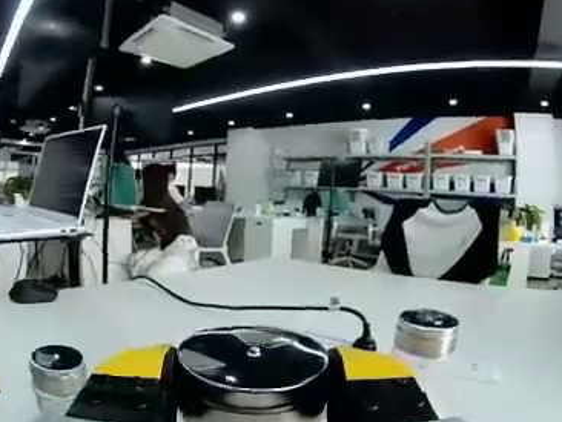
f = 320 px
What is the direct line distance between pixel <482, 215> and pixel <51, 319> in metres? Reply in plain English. The 3D distance between pixel <482, 215> and pixel <51, 319> comes to 1.113 m.
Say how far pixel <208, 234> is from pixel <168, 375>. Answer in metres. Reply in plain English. The distance of pixel <208, 234> from pixel <168, 375> is about 2.404 m.
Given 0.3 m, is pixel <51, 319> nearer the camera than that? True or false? False
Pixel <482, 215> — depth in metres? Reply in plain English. The distance from the camera to pixel <482, 215> is 0.867 m.
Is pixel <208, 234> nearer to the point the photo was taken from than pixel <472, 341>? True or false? False
